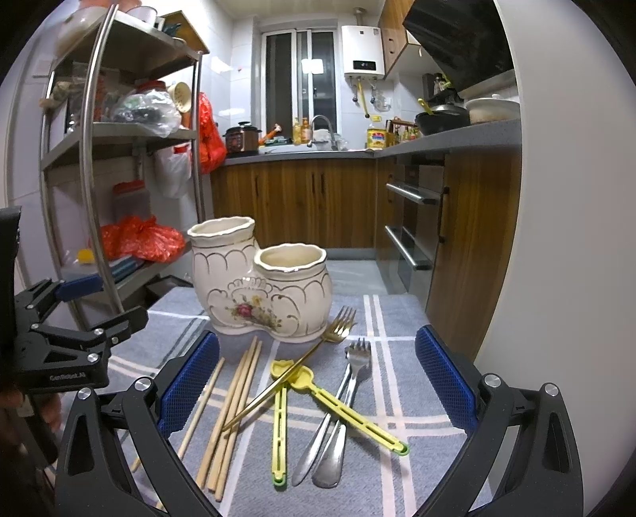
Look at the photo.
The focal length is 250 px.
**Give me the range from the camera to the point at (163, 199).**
1096mm

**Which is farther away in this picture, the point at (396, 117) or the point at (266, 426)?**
the point at (396, 117)

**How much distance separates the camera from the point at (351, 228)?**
1724mm

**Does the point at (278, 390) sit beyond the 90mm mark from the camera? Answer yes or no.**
yes

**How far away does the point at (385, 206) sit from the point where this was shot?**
1368mm

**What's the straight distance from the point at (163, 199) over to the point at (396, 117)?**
1821mm

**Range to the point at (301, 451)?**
149mm

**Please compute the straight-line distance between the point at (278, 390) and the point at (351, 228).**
1588mm

